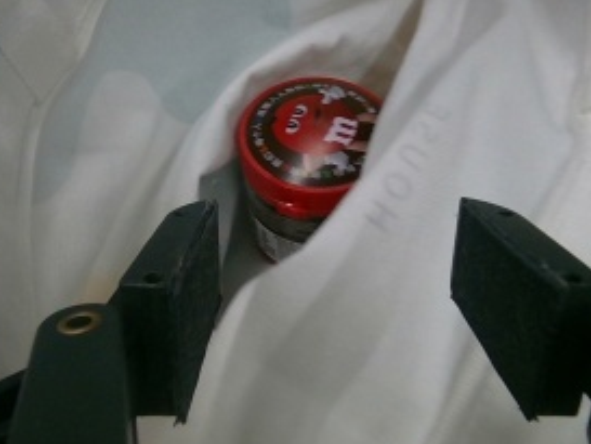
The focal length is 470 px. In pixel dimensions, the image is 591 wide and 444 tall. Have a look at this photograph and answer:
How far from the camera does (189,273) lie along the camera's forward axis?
0.08 m

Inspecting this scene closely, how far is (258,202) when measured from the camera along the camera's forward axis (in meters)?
0.20

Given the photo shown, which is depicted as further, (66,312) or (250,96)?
(250,96)

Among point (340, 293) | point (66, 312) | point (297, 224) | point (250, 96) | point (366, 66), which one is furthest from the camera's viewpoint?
point (366, 66)

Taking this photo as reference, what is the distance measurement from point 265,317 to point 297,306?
0.033 ft

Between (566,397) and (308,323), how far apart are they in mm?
76

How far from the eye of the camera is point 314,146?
0.18 m

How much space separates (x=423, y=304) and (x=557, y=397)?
0.07 metres

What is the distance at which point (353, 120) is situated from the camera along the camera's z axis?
0.19m

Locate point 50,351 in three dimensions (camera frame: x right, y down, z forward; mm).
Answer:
(-32, 17, 60)

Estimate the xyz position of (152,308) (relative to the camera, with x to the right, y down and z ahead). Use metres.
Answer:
(-0.022, 0.013, 0.071)

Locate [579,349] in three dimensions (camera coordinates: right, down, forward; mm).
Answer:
(43, 20, 73)

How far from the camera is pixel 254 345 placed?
140mm

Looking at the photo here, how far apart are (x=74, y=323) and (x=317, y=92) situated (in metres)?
0.16

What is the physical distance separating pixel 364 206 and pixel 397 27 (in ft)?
0.45

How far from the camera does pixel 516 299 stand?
0.264ft

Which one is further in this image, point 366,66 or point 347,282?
point 366,66

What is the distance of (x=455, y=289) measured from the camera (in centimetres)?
10.2

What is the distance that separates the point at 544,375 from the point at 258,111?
15.0 cm

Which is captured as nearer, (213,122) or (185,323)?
(185,323)

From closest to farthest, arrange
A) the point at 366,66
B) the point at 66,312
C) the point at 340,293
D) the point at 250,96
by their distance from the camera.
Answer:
the point at 66,312
the point at 340,293
the point at 250,96
the point at 366,66

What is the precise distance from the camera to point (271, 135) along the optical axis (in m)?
0.19

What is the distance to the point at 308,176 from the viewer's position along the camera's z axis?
17.7 centimetres
